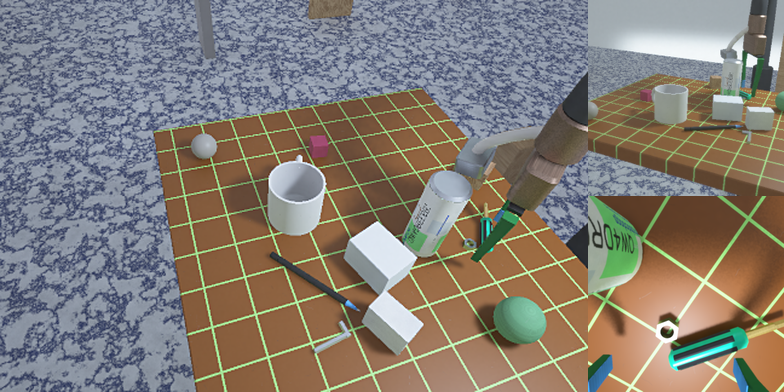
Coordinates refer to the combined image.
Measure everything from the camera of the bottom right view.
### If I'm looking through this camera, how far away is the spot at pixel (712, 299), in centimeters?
12.8 cm

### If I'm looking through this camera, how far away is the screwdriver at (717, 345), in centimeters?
11.7 cm

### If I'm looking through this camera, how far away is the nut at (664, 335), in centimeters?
12.9 cm

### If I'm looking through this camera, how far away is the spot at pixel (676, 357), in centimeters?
12.0 cm

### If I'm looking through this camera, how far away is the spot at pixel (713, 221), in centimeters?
11.7 cm

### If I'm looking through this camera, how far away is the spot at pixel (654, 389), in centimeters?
14.4 cm

